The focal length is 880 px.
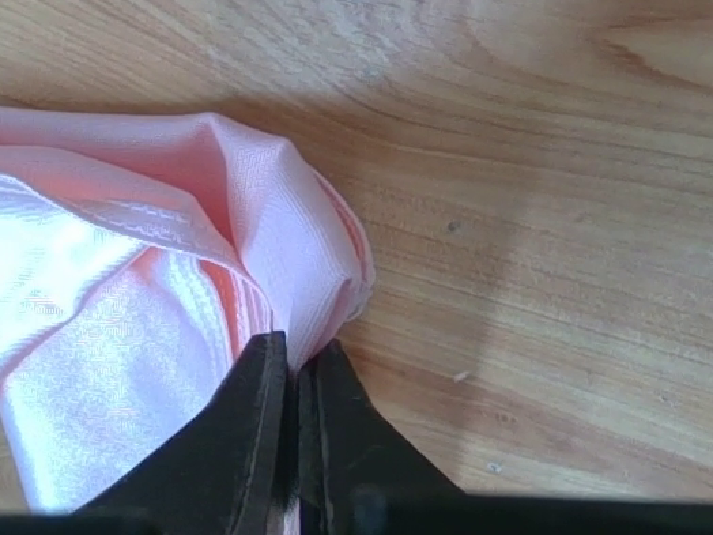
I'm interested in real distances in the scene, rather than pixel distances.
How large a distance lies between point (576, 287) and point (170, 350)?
0.294ft

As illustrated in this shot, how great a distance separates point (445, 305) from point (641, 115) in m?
0.058

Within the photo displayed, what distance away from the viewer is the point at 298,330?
14.6cm

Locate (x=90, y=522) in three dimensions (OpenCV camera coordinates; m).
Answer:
(-0.011, 0.010, 0.034)

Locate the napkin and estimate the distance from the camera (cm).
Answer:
(106, 294), 19.9 cm

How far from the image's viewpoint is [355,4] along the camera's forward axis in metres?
0.163

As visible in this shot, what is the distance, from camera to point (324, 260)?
0.509 ft

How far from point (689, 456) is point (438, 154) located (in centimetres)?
8.5

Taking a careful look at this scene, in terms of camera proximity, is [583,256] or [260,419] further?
[583,256]

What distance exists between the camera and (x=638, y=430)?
194 millimetres

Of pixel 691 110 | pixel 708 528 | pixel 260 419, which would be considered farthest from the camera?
pixel 691 110

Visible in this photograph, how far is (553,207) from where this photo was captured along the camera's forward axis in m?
0.172

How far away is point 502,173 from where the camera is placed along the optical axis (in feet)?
0.564

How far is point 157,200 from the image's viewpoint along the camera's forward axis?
172 mm

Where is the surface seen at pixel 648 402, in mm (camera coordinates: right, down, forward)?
(61, 28, 189)

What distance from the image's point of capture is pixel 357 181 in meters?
0.183
